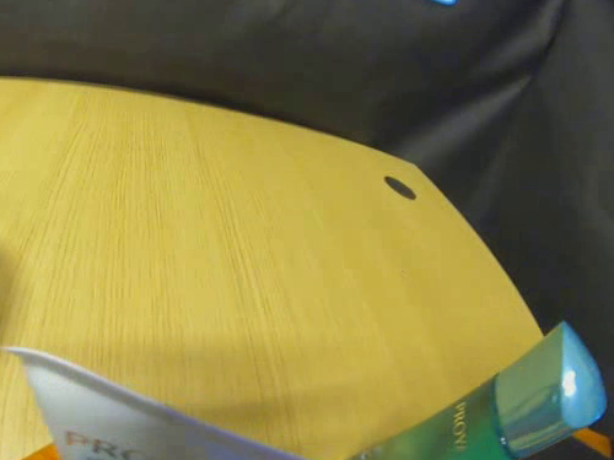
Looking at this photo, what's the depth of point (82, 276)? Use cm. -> Maybe 20.0cm.
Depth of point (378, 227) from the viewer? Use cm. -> 42.2cm, roughly.
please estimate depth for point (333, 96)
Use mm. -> Approximately 573mm.
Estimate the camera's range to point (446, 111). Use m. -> Estimated at 0.652m.
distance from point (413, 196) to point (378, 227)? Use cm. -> I get 17.1cm.
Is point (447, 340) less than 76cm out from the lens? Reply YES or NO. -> YES.
